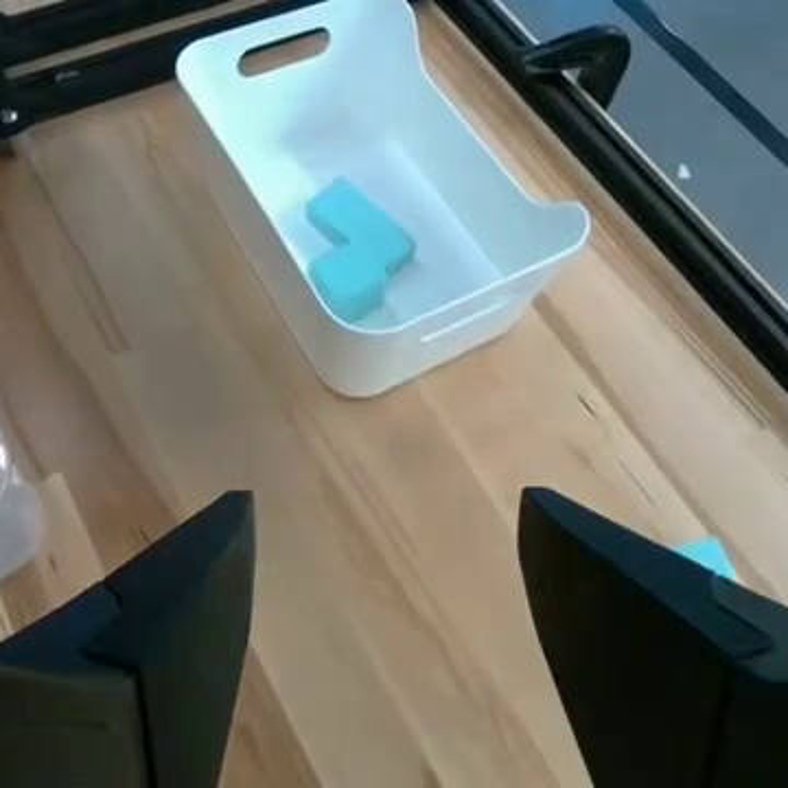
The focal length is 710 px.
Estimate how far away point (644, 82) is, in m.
1.884
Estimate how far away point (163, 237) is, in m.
0.413
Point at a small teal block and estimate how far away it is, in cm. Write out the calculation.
Position in the image: (346, 217)
Opposite edges: (319, 193), (402, 265)
Span in pixels = sqrt((402 - 319)**2 + (265 - 193)**2) = 110 px
Actual span ~ 6.5 cm
Distance = focal length * actual span / span in pixels = 710 * 6.5 / 110 = 42.0 cm
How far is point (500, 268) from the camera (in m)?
0.416
